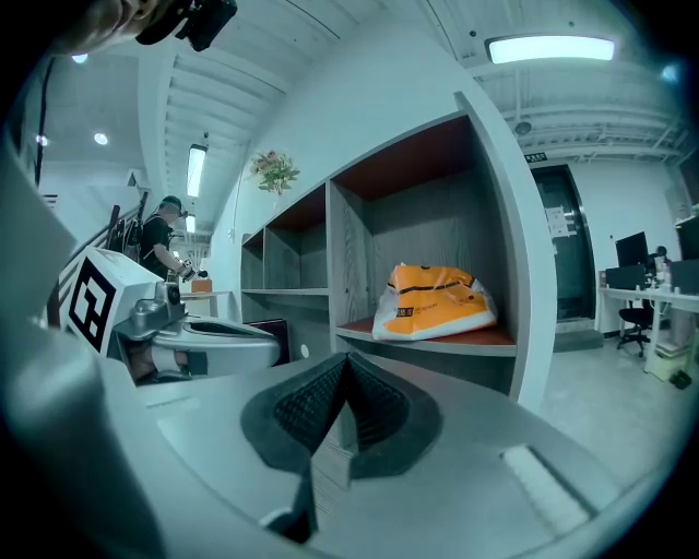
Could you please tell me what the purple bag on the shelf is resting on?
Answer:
The bag on the shelf is actually orange and white, and it is resting on a reddish-brown shelf board.
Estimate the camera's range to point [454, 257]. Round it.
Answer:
About 26 cm from the camera.
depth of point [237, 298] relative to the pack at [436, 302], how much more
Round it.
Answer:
105 cm behind.
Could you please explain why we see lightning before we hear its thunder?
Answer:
Light travels much faster than sound, so the flash reaches us before the thunder does.
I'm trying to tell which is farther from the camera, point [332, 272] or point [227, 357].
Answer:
Point [332, 272] is deeper.
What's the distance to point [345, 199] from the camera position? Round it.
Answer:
Point [345, 199] sits about 32 cm away.
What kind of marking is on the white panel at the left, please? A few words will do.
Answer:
A black-and-white square fiducial-style marker
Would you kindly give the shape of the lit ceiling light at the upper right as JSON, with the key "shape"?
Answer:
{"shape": "long rectangle"}
